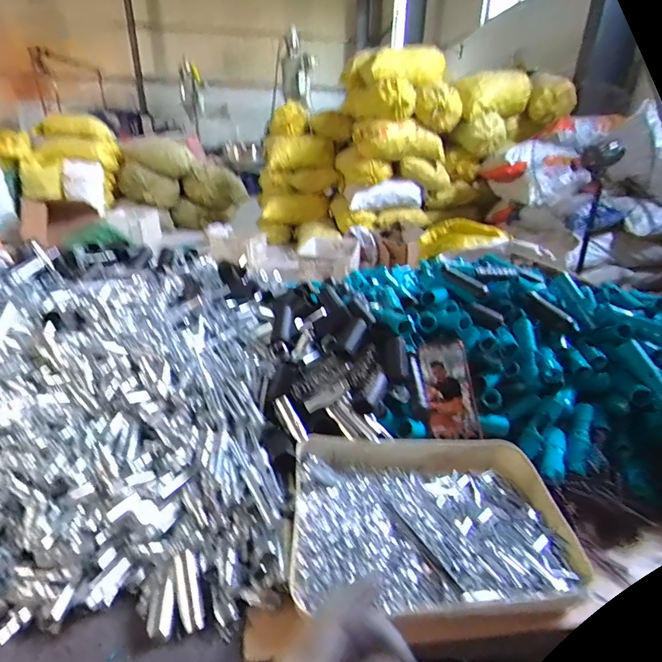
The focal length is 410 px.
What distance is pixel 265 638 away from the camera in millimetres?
414

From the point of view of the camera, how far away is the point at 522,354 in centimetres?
63.8

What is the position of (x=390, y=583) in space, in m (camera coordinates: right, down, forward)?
(0.062, 0.261, 0.420)

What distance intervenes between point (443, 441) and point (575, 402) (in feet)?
0.784

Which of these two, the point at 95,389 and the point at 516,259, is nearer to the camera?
the point at 95,389

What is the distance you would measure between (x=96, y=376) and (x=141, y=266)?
364 mm

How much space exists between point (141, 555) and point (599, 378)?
706 mm

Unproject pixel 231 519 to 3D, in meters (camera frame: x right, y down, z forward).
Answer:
(-0.119, 0.224, 0.484)

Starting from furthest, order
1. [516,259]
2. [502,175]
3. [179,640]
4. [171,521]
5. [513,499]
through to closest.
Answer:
[502,175] > [516,259] > [513,499] > [171,521] > [179,640]

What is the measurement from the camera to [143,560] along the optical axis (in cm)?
46.1

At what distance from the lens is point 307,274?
2.798 meters

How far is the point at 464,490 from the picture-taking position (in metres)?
0.572

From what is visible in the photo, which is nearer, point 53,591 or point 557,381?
point 53,591

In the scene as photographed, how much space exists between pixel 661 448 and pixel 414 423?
0.358m

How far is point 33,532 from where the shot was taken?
1.474ft

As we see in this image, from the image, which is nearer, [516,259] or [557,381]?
[557,381]

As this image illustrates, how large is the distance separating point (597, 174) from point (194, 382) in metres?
1.954

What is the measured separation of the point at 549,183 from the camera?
2243 mm

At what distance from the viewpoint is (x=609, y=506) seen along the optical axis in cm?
53.4

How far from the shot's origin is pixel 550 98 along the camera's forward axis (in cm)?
226.3

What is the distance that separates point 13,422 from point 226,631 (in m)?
0.354

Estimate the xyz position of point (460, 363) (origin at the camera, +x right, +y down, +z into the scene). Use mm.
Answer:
(203, 51, 637)

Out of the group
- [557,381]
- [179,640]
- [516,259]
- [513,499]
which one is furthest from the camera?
[516,259]
